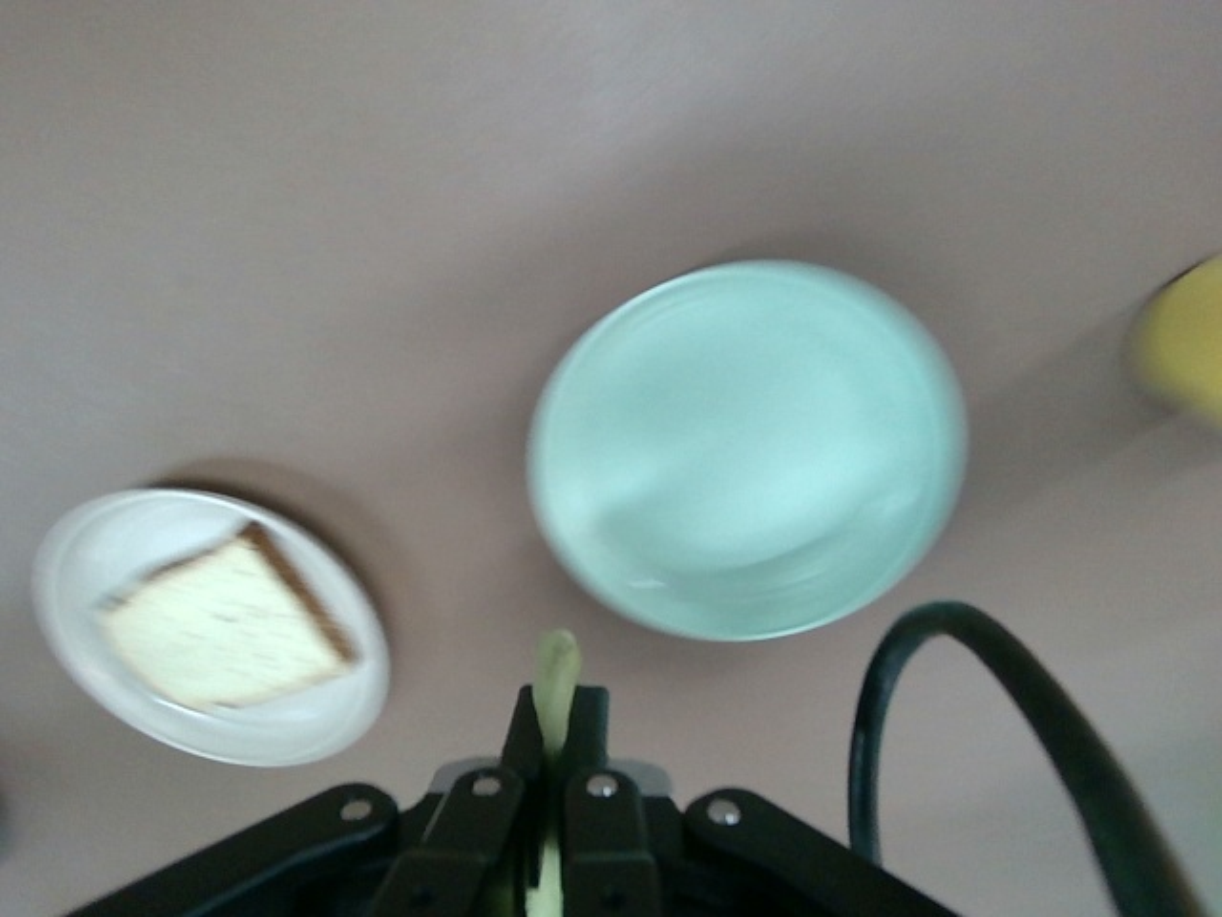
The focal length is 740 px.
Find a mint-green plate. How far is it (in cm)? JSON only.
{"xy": [749, 440], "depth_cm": 37.0}
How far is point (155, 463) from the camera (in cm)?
40.7
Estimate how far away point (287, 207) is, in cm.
34.2
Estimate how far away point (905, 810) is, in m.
0.48
